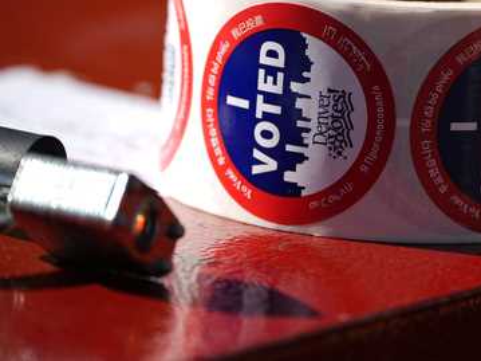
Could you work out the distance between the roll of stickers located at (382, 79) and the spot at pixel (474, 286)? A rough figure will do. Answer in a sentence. As the crow flies, the roll of stickers located at (382, 79) to the spot at pixel (474, 286) is 2 inches.
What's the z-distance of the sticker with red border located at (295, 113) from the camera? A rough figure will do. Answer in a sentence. The sticker with red border located at (295, 113) has a depth from the camera of 15 inches.
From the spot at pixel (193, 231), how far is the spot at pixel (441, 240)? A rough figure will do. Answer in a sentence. The estimated distance from the spot at pixel (441, 240) to the spot at pixel (193, 231) is 2 inches.
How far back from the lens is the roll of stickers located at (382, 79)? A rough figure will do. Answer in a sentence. Relative to the camera, the roll of stickers located at (382, 79) sits at a depth of 15 inches.
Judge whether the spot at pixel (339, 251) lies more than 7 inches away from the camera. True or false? true
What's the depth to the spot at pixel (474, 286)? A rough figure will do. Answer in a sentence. The range from the camera to the spot at pixel (474, 286) is 15 inches.
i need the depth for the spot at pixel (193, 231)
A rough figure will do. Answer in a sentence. The spot at pixel (193, 231) has a depth from the camera of 16 inches.
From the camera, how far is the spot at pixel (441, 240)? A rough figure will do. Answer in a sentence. The spot at pixel (441, 240) has a depth from the camera of 16 inches.
